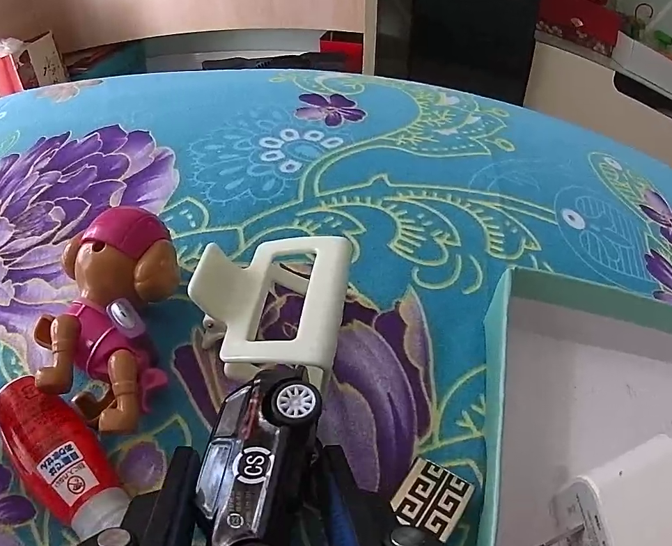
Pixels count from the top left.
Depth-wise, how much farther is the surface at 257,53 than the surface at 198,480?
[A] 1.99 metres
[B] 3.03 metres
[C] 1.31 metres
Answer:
[C] 1.31 metres
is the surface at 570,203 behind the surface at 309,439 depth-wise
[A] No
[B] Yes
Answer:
[B] Yes
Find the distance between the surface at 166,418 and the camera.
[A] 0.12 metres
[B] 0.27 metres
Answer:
[A] 0.12 metres
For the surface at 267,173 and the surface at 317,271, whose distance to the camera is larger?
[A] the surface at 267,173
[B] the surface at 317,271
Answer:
[A] the surface at 267,173
